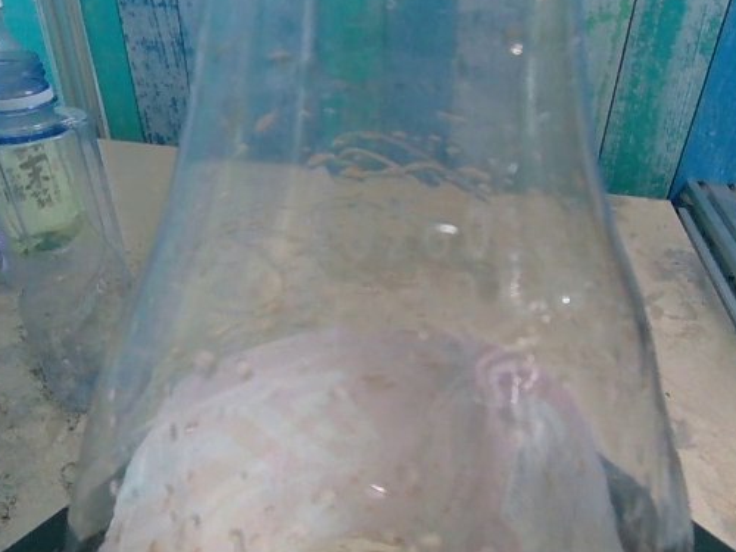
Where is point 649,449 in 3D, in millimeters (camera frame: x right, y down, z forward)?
(148, 91, 301)

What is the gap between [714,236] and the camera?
514 millimetres

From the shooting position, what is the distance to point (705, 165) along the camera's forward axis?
0.608 metres

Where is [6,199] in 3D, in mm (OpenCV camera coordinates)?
(-152, -32, 237)

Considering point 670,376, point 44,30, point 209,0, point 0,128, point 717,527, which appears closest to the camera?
point 0,128

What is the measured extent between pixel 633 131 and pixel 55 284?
0.566 m

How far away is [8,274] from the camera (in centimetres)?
26.1

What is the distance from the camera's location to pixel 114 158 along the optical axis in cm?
63.8

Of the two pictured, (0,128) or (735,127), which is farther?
(735,127)

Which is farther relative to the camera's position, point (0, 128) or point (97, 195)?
point (97, 195)

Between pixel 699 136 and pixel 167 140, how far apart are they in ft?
2.059

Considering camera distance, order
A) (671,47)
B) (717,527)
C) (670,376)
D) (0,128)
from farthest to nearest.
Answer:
1. (671,47)
2. (670,376)
3. (717,527)
4. (0,128)

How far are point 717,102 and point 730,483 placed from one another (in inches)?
17.13

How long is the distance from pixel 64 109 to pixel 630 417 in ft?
1.063

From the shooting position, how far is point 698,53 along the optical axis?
0.553 m

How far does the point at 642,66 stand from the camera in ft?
1.868

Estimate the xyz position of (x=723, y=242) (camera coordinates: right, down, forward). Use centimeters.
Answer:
(30.9, -3.0, 50.0)

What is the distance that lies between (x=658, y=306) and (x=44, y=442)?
15.75 inches

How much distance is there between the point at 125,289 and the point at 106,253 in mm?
27

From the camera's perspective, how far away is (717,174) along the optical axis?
61.1 cm

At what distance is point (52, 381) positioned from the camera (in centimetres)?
29.9

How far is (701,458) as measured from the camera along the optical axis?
0.296 m
